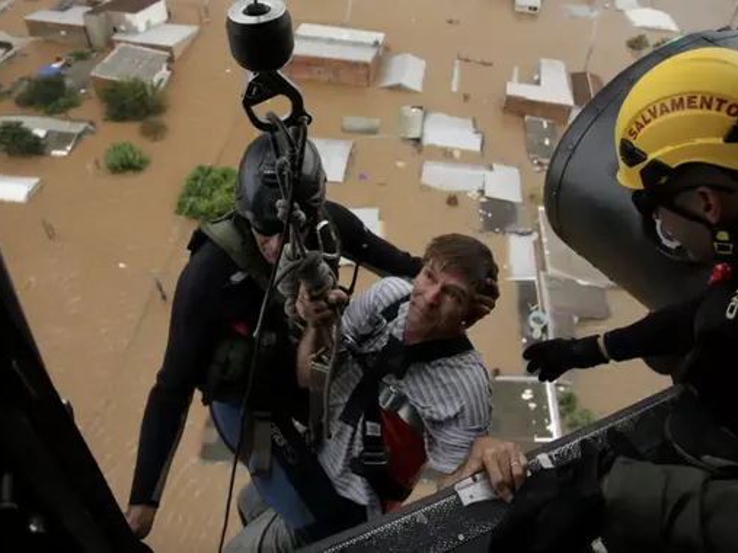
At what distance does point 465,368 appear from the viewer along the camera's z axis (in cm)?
136

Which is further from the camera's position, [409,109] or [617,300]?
[409,109]

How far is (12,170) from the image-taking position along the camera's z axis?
349 centimetres

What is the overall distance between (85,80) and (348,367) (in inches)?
135

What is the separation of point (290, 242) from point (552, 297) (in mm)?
2376

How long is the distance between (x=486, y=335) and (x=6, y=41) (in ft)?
12.1

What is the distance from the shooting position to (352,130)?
3776 millimetres

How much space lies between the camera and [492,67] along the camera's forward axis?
4.31 m

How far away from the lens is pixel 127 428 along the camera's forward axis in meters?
2.60

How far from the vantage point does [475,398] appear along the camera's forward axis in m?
1.35

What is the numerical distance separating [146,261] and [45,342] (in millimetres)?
582

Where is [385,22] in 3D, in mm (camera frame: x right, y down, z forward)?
(112, -1781, 4605)

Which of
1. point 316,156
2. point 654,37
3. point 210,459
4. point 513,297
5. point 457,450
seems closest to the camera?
point 316,156

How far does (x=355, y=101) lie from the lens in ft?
13.1

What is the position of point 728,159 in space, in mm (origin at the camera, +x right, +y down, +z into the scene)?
(607, -198, 1123)

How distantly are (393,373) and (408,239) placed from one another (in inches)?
74.8

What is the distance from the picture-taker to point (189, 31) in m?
4.35

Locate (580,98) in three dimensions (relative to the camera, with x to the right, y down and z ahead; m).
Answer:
(1.29, -1.09, 4.04)

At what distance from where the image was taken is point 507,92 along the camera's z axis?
3.98 m

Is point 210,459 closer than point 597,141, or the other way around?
point 597,141

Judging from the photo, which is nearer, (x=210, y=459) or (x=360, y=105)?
(x=210, y=459)

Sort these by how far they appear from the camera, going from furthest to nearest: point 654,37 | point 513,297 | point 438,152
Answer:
1. point 654,37
2. point 438,152
3. point 513,297

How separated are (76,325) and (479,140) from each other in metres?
2.35
